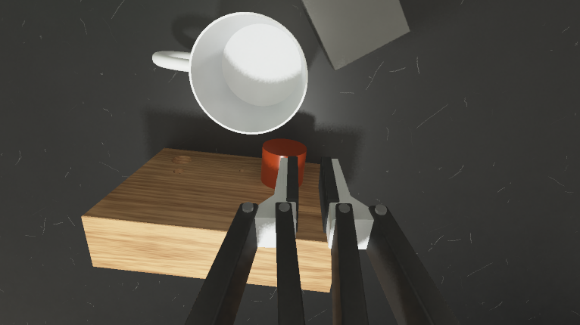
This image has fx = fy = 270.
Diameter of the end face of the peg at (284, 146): 4.2 cm
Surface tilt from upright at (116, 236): 90°
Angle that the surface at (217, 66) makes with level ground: 84°
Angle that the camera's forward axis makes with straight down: 26°
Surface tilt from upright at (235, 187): 0°
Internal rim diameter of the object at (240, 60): 8.6 cm
